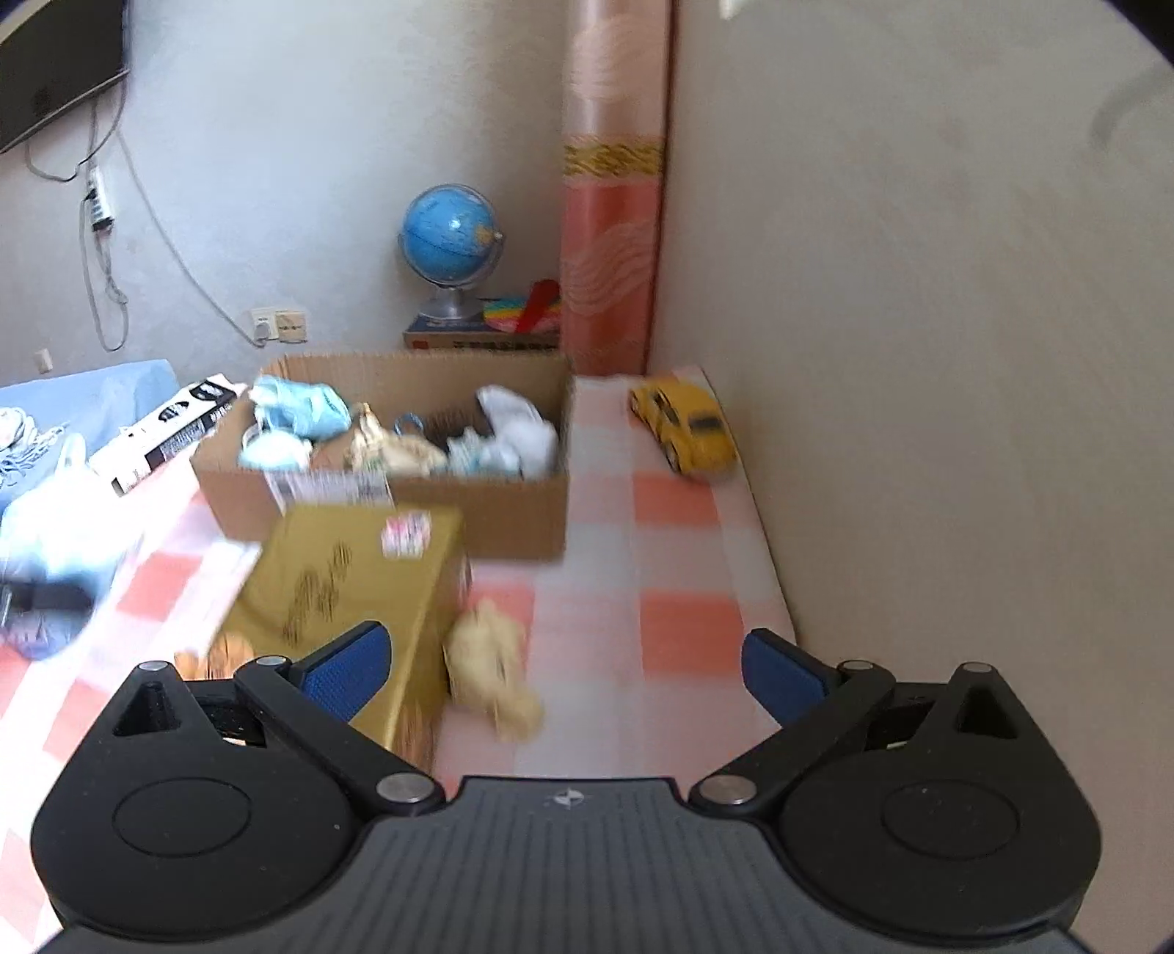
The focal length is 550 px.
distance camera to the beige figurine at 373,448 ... 13.1 in
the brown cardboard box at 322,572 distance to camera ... 8.5 in
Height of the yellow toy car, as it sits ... 1.6 in
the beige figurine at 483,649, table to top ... 1.2 in
